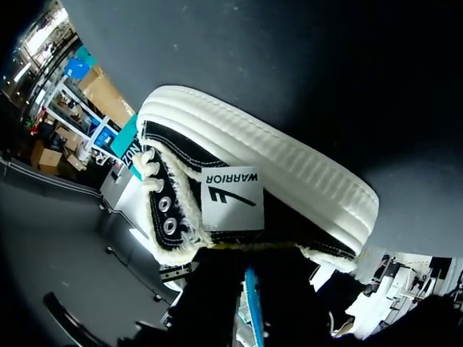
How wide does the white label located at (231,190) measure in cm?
3.5 centimeters

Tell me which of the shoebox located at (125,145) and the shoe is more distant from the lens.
the shoebox

